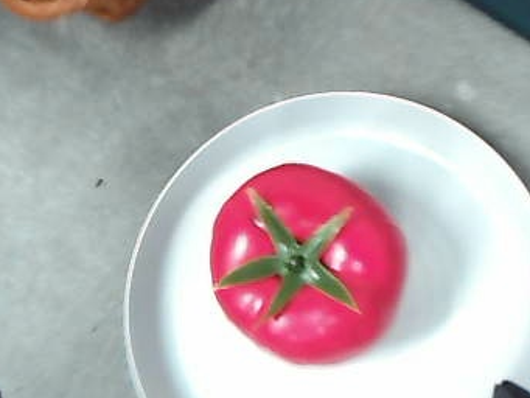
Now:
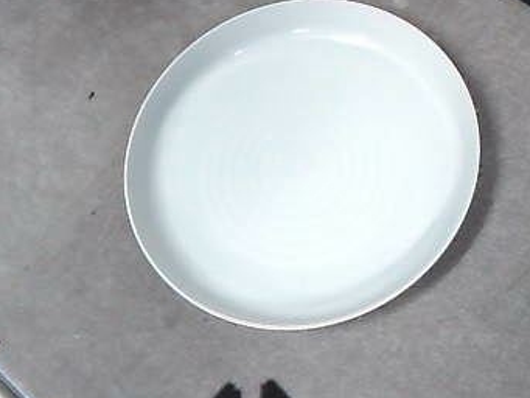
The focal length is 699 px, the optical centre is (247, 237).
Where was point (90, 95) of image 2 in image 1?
[98, 183]
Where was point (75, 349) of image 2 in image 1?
out of view
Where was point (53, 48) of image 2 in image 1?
[59, 123]
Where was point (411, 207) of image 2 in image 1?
[466, 371]
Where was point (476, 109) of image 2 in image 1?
out of view
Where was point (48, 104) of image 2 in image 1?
[51, 191]
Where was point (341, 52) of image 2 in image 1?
[389, 156]
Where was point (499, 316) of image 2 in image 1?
out of view
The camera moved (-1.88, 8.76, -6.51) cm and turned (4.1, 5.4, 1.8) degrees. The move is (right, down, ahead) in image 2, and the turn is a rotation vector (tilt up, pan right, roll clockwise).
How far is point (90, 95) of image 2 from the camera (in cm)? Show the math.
Match in image 1: (98, 183)
Lens distortion: small
With the camera's turn undone = (98, 183) rotated by (-4.1, -5.4, -1.8) degrees = (27, 238)
Parallax in y = 238 − 95 = 143 px
Pixels from centre = 238 − 237 = 1 px
Depth = (focal length × move down − pixels from centre × move ahead) ÷ parallax = (699 × 8.76 − 1 × (-6.51)) ÷ 143 = (6123.24 − (-6.51)) ÷ 143 = 6129.75 ÷ 143 = 42.9 cm
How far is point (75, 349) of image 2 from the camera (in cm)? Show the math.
Match in image 1: out of view, so can't triangulate
Depth ≈ 37.8 cm
